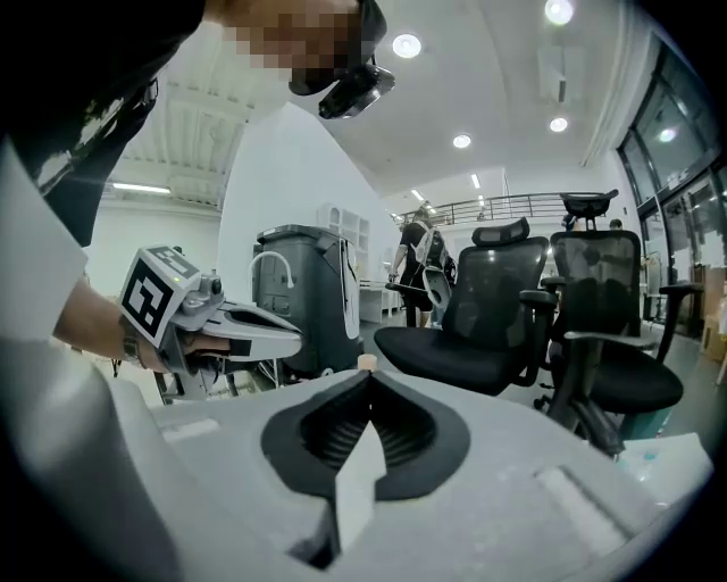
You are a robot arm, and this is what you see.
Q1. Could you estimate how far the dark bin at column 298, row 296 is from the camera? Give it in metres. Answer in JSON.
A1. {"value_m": 1.020}

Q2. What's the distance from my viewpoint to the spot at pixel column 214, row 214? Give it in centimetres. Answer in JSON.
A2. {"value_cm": 305.7}

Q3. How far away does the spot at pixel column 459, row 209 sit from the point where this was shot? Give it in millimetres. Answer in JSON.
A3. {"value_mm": 5194}

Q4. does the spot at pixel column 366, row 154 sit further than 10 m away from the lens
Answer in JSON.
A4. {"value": false}

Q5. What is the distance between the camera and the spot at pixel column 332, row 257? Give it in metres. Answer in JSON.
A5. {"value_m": 1.142}

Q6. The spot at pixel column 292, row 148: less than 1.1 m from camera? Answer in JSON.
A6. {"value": false}

